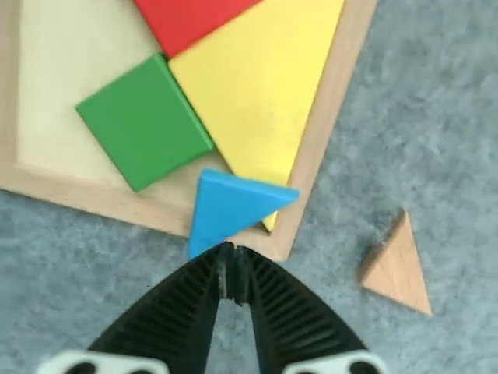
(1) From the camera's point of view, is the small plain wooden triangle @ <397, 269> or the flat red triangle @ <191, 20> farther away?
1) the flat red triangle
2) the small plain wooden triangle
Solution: 2
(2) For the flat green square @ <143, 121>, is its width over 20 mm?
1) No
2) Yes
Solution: 2
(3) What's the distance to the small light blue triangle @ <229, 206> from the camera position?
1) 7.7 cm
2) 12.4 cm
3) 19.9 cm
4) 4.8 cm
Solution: 2
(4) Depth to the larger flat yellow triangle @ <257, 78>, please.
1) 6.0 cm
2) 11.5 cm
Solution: 2
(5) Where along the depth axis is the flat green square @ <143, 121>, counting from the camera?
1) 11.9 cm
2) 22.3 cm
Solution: 1
